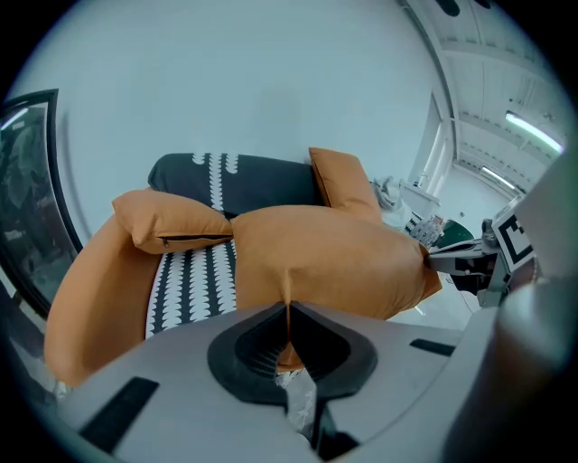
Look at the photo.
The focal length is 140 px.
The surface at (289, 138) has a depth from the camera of 0.586 metres.
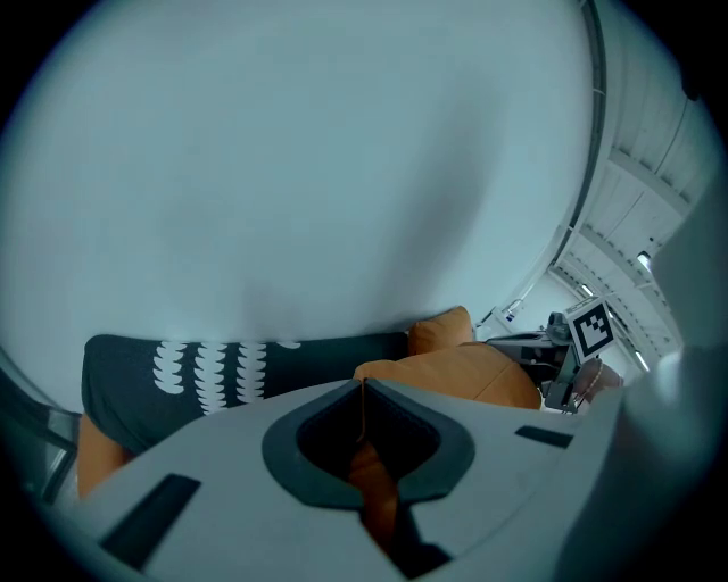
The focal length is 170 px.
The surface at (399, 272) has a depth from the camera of 0.350 metres.
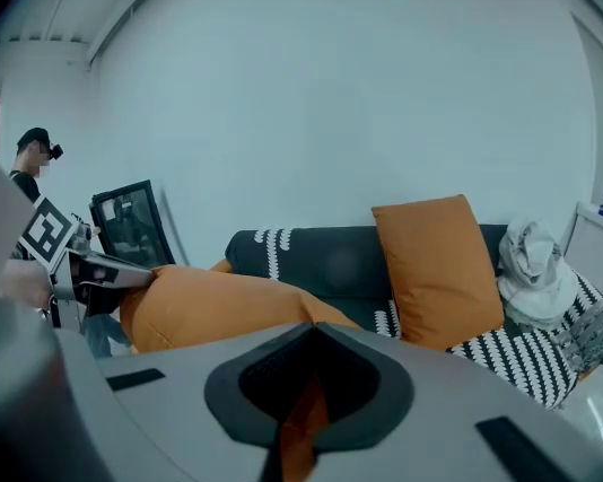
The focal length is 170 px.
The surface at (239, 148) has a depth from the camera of 0.694 metres.
